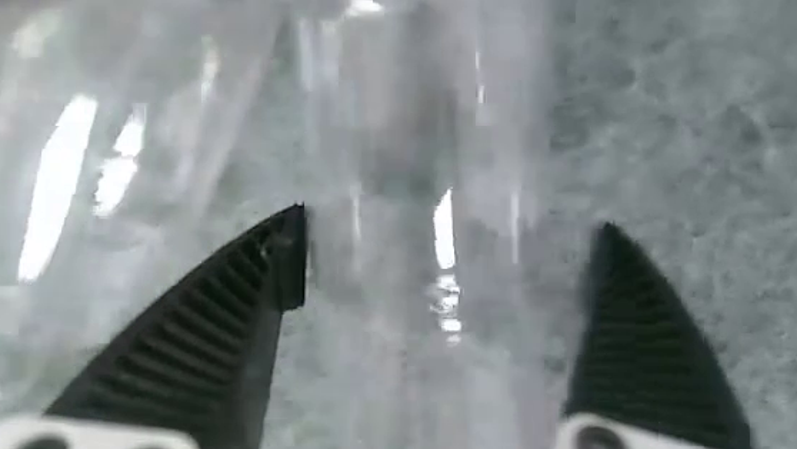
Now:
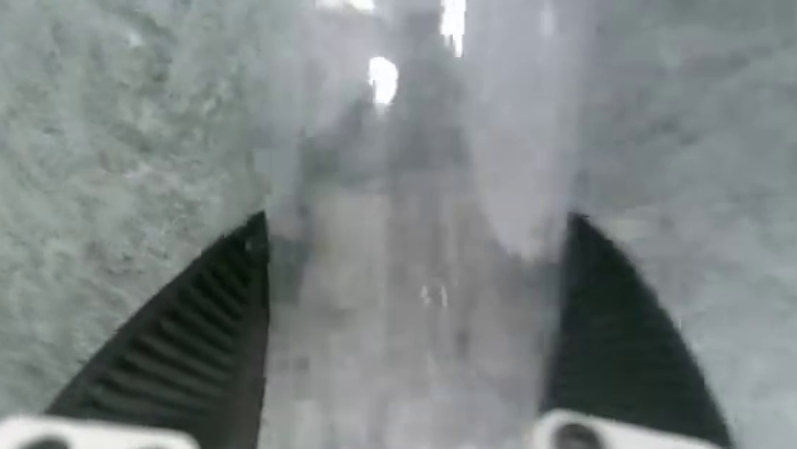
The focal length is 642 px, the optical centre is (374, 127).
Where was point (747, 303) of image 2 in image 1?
out of view
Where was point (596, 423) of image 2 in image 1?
on the gripper
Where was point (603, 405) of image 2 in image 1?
on the gripper
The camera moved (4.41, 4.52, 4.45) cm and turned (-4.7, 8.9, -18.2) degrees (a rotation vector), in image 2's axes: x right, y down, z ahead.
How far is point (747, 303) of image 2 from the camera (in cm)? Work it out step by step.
In image 1: out of view, so can't triangulate
Estimated depth ~ 13.3 cm
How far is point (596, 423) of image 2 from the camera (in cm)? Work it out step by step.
In image 1: it moves with the camera, so can't triangulate
Estimated depth ~ 7.8 cm
